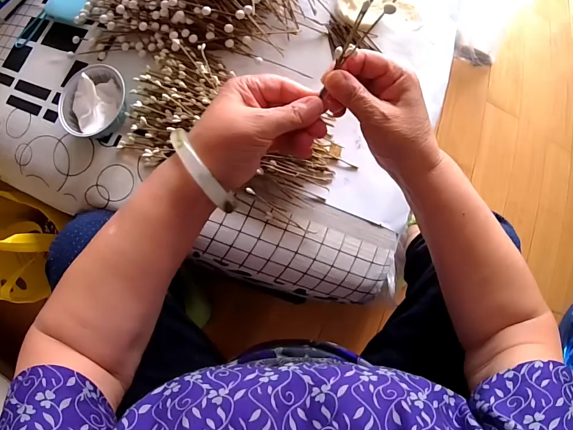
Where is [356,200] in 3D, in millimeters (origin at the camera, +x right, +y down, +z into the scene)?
(77, -16, 392)

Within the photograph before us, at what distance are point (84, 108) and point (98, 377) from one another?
274 mm

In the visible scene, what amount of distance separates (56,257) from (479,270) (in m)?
0.384

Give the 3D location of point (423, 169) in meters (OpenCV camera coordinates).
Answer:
(0.108, -0.035, 0.270)

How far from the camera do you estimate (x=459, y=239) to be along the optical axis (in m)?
0.277

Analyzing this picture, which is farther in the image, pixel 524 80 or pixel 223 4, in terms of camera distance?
pixel 524 80

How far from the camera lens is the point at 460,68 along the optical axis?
860mm

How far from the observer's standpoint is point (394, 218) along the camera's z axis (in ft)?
1.327

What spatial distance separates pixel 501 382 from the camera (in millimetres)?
218

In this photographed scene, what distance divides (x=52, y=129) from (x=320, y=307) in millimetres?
612

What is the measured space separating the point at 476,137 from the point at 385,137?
2.445 ft

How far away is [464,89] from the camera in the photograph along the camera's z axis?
0.860 m

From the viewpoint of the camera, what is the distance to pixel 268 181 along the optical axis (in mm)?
365

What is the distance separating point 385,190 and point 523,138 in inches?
30.16

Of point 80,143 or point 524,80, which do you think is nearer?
point 80,143

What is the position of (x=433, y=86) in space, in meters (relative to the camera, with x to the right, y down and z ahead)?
(0.188, -0.164, 0.415)

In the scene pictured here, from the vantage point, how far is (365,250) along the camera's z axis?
394 millimetres

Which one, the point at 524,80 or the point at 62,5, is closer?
the point at 62,5

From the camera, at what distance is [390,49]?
408 mm

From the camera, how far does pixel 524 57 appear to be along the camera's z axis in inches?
34.88

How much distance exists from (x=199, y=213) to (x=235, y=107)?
8.7 centimetres
